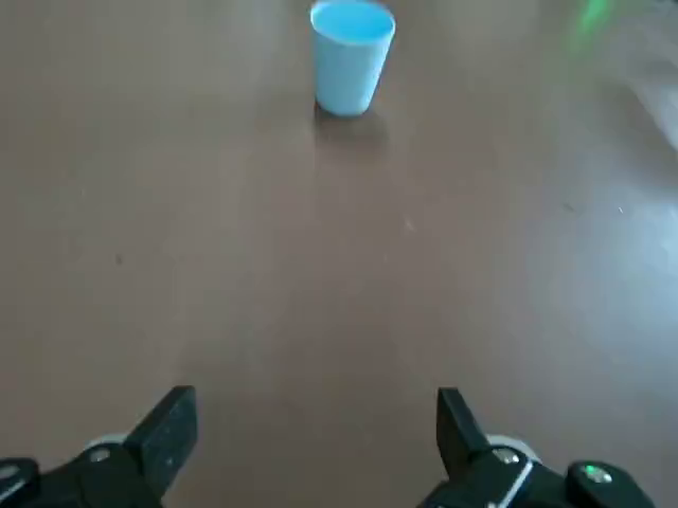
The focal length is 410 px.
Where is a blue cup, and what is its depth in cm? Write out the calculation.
Position in the image: (354, 31)
Opposite edges: (314, 58), (386, 58)
Size in the image = 386 − 314 = 72 px
True size ≈ 6.8 cm
Distance = focal length × true size ÷ size in the image = 410 × 6.8 ÷ 72 = 38.7 cm
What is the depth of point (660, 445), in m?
0.282
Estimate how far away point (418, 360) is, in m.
0.286
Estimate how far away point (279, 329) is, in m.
0.281
